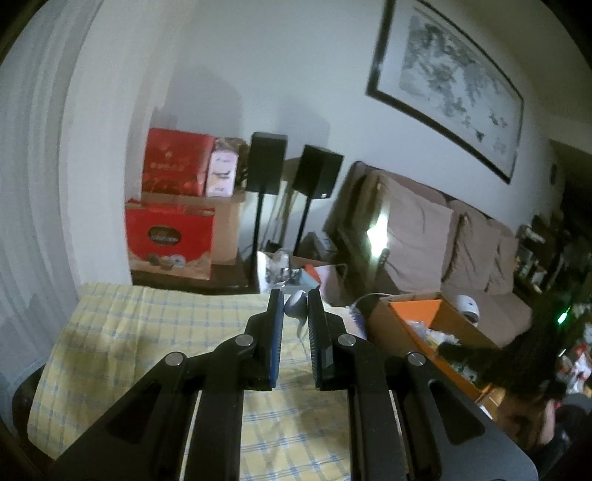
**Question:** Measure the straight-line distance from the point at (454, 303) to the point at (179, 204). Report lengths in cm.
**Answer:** Approximately 126.6 cm.

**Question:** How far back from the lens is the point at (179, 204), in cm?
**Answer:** Approximately 67.2 cm.

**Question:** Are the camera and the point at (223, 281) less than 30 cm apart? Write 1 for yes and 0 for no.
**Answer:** 0

